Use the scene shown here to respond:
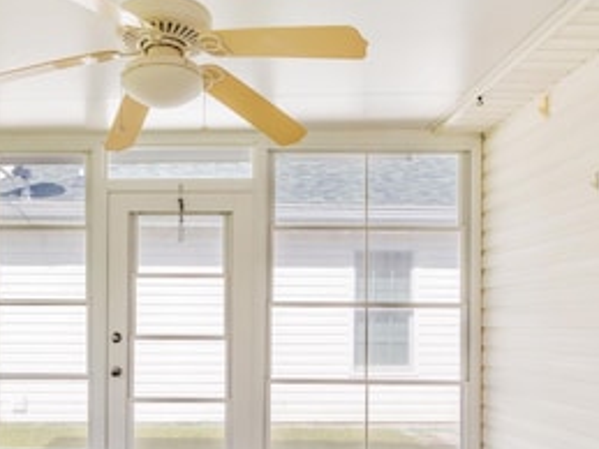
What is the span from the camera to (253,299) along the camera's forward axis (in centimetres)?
385

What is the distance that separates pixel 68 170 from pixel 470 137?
104 inches

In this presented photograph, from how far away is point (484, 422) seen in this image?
13.0ft

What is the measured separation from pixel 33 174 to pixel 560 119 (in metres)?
3.08

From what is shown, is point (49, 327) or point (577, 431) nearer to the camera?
point (577, 431)

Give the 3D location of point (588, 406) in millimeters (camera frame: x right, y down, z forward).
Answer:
(1328, 884, 3014)

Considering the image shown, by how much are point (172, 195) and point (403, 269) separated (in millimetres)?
1585

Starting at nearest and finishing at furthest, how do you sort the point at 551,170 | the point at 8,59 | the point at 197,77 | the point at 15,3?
the point at 197,77, the point at 15,3, the point at 8,59, the point at 551,170

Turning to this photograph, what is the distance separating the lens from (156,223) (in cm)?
383

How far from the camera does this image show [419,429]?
3.94 metres

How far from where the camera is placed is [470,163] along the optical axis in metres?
4.23

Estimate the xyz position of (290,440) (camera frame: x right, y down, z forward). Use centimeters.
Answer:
(-8, 142, 378)

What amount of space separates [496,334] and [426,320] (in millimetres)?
414

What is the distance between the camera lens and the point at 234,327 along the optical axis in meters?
3.81

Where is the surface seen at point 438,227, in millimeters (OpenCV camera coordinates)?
(856, 57, 4148)

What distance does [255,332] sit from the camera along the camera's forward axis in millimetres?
3830

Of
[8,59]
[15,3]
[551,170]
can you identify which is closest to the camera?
[15,3]

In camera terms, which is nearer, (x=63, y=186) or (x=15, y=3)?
(x=15, y=3)

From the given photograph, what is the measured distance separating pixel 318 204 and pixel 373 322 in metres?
0.85

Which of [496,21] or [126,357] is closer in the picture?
[496,21]

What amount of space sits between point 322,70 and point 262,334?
167 centimetres

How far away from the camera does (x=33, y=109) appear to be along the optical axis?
3.37m

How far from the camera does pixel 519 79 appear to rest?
3.37m
